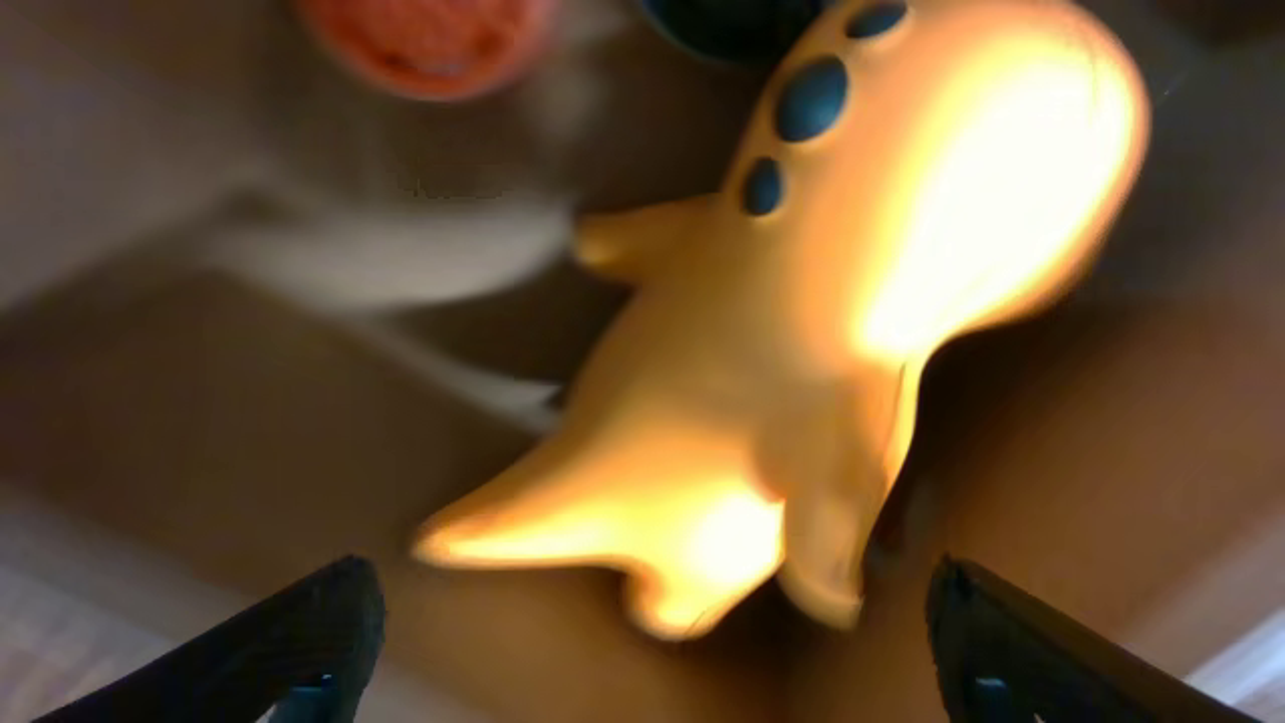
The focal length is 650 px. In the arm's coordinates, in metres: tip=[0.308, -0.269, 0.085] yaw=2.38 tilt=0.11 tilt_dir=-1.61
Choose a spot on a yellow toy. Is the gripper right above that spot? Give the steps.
Yellow toy: at (904, 221)
Spot straight below the gripper: (655, 478)
Offset right in the image ≈ 0.037 m
Offset up in the image ≈ 0.050 m
Image right, in the arm's axes = (cos(yaw), sin(yaw)) = (cos(2.38), sin(2.38)) = (-0.724, 0.690)
Image up, in the arm's axes = (-sin(yaw), cos(yaw)) = (-0.690, -0.724)
Move = offset right × image right + offset up × image up = 0.037 × (-0.724, 0.690) + 0.050 × (-0.690, -0.724) = (-0.061, -0.011) m
Target = tip + move = (0.308, -0.269) + (-0.061, -0.011) = (0.247, -0.280) m
Length of the move = √((-0.061)² + (-0.011)²) = 0.062 m
Lined up (within 0.02 m)? 0.062 ≥ 0.02, so no
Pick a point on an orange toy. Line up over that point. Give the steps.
Orange toy: at (430, 49)
Spot straight below the gripper: (655, 478)
Offset right in the image ≈ -0.048 m
Offset up in the image ≈ 0.077 m
Image right, in the arm's axes = (cos(yaw), sin(yaw)) = (cos(2.38), sin(2.38)) = (-0.724, 0.690)
Image up, in the arm's axes = (-sin(yaw), cos(yaw)) = (-0.690, -0.724)
Move = offset right × image right + offset up × image up = -0.048 × (-0.724, 0.690) + 0.077 × (-0.690, -0.724) = (-0.018, -0.089) m
Target = tip + move = (0.308, -0.269) + (-0.018, -0.089) = (0.290, -0.358) m
Length of the move = √((-0.018)² + (-0.089)²) = 0.091 m
Lined up already (within 0.02 m)? 0.091 ≥ 0.02, so no
